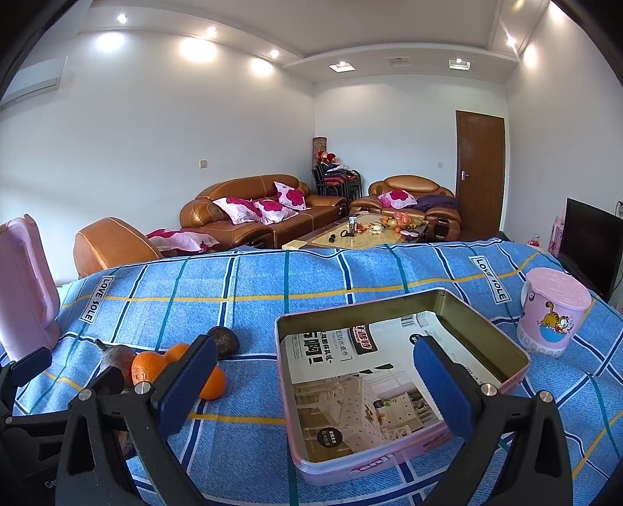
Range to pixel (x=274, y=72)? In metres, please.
2.80 m.
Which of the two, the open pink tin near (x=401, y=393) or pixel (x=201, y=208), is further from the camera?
Pixel (x=201, y=208).
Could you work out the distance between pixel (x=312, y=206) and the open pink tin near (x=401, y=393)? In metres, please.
3.13 m.
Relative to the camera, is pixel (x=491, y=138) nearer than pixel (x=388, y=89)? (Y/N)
Y.
